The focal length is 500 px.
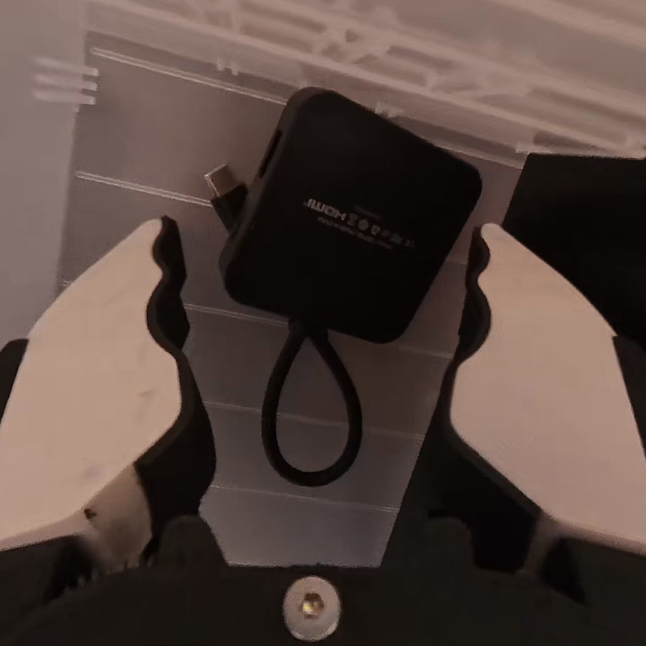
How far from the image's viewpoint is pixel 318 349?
0.548 feet

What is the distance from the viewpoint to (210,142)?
0.468 ft

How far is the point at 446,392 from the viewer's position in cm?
8.0

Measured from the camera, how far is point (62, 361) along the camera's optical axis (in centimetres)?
8.6

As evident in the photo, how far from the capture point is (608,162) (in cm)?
11.4

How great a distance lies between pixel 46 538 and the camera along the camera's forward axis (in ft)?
0.210

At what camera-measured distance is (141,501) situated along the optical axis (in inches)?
2.77

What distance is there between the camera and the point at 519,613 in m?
0.054

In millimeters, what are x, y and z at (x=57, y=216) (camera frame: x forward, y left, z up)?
(148, 80, 34)

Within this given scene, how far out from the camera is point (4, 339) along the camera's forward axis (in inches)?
6.41

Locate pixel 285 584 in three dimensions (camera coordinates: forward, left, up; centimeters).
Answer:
(5.6, 0.4, -2.6)
